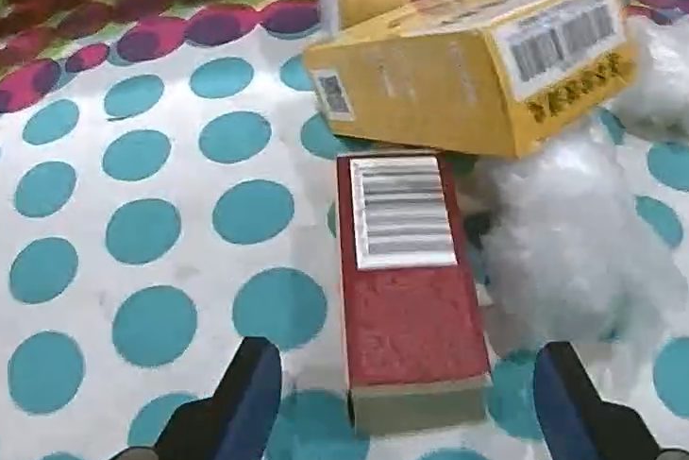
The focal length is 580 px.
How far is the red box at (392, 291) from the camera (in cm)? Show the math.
True span: about 2.7 cm
Endpoints: (342, 295), (474, 285)
Span in the image = sqrt((474 - 342)^2 + (295 - 285)^2) = 132 px
Depth = focal length * true span / span in the image = 580 * 2.7 / 132 = 11.9 cm
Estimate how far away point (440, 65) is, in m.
0.127
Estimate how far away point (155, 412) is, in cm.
12.6
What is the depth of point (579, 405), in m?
0.093
